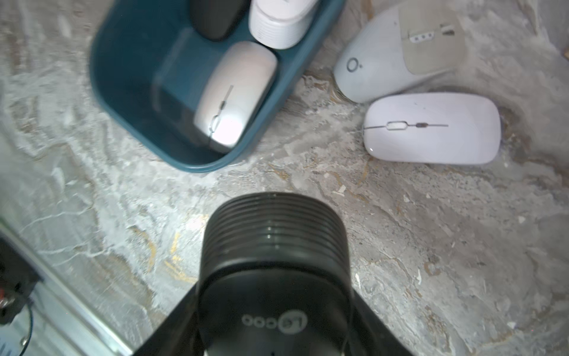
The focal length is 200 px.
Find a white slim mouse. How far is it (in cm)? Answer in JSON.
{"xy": [431, 128], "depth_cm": 17.1}
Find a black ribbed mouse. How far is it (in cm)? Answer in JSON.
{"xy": [218, 17], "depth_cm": 21.1}
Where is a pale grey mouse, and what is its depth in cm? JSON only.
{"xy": [397, 52], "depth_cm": 16.6}
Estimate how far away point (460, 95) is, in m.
0.174
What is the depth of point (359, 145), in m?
0.203
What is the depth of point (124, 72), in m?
0.209
